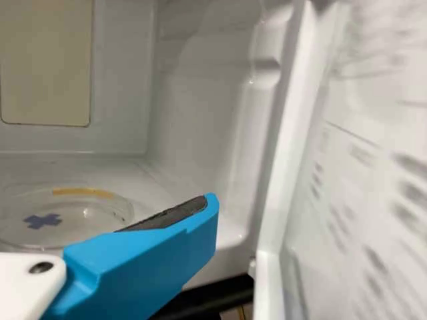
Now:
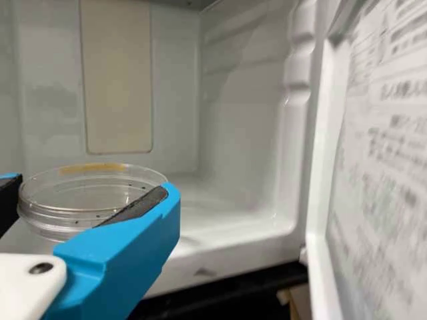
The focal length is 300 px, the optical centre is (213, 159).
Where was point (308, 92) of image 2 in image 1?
[278, 72]
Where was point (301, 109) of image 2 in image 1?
[268, 94]
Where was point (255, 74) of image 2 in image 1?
[217, 44]
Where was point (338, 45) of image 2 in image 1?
[324, 11]
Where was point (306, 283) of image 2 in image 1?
[253, 303]
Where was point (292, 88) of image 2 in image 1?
[259, 65]
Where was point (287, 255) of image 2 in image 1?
[234, 269]
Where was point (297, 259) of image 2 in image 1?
[245, 273]
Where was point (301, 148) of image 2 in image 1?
[263, 143]
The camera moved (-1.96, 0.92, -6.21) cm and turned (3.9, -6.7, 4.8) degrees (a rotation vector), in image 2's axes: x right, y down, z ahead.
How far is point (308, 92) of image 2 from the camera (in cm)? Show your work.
Same point in image 1: (278, 72)
Lens distortion: small
Corrected for the turn = (278, 72) rotated by (-3.9, 6.7, -4.8) degrees = (307, 85)
Parallax in y = 85 − 92 = -7 px, too small to triangulate
Depth by eye ≈ 27.2 cm
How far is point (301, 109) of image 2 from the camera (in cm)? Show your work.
Same point in image 1: (268, 94)
Lens distortion: small
Corrected for the turn = (268, 94) rotated by (-3.9, 6.7, -4.8) degrees = (299, 108)
Parallax in x = 299 − 301 = -2 px, too small to triangulate
Depth by eye ≈ 28.0 cm
